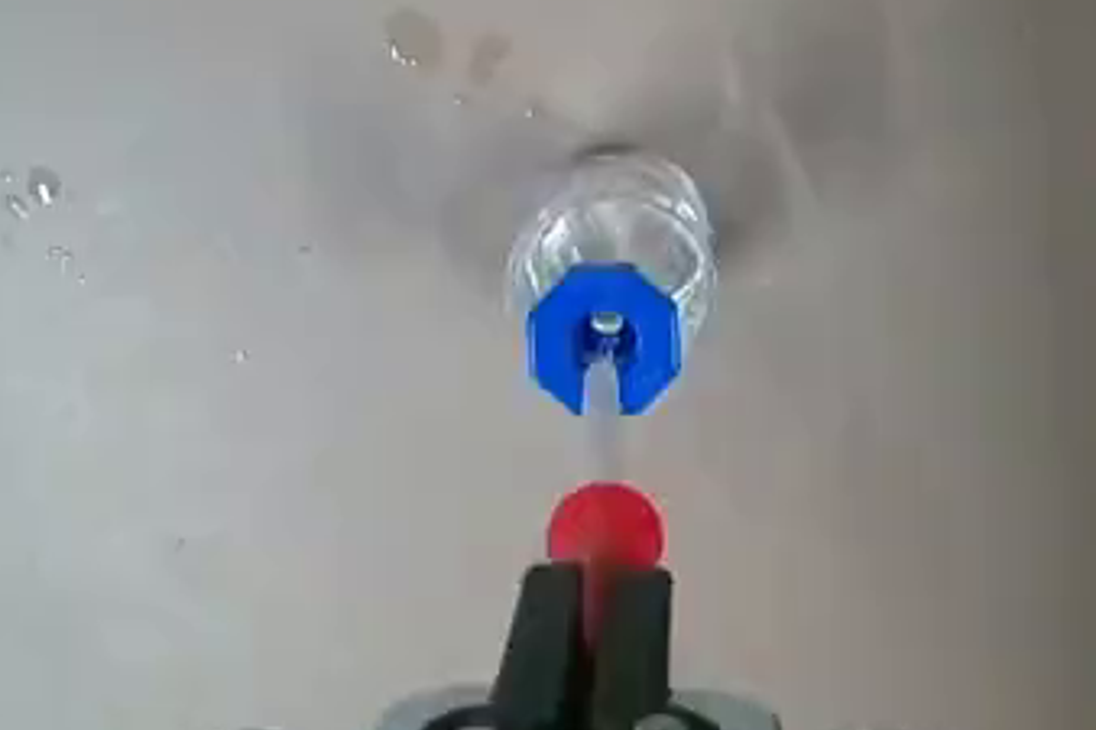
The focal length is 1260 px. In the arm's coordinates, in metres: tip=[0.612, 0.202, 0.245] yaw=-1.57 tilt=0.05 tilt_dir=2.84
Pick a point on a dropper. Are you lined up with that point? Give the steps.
Dropper: at (604, 530)
Going straight down, the gripper lands at: (645, 331)
Offset right in the picture ~ 0.000 m
Offset up in the picture ~ 0.008 m, after correcting for the viewing angle (in raw pixels, the point is below the landing spot)
Picture right, in the arm's axes = (cos(yaw), sin(yaw)) = (cos(-1.57), sin(-1.57)) = (0.001, -1.000)
Picture up, in the arm's axes = (-sin(yaw), cos(yaw)) = (1.000, 0.001)
Move = offset right * picture right + offset up * picture up = 0.000 * (0.001, -1.000) + 0.008 * (1.000, 0.001) = (0.008, 0.000) m
Goal = tip + move = (0.612, 0.202) + (0.008, 0.000) = (0.620, 0.202) m
Length of the move = sqrt(0.008**2 + 0.000**2) = 0.008 m
Lined up (within 0.02 m)? 0.008 < 0.02, so yes
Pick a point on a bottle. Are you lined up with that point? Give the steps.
Bottle: at (607, 280)
Going straight down, the gripper lands at: (645, 331)
Offset right in the picture ~ -0.008 m
Offset up in the picture ~ 0.011 m
Picture right, in the arm's axes = (cos(yaw), sin(yaw)) = (cos(-1.57), sin(-1.57)) = (0.001, -1.000)
Picture up, in the arm's axes = (-sin(yaw), cos(yaw)) = (1.000, 0.001)
Move = offset right * picture right + offset up * picture up = -0.008 * (0.001, -1.000) + 0.011 * (1.000, 0.001) = (0.011, 0.008) m
Goal = tip + move = (0.612, 0.202) + (0.011, 0.008) = (0.623, 0.210) m
Length of the move = sqrt(0.011**2 + 0.008**2) = 0.014 m
Lined up (within 0.02 m)? 0.014 < 0.02, so yes
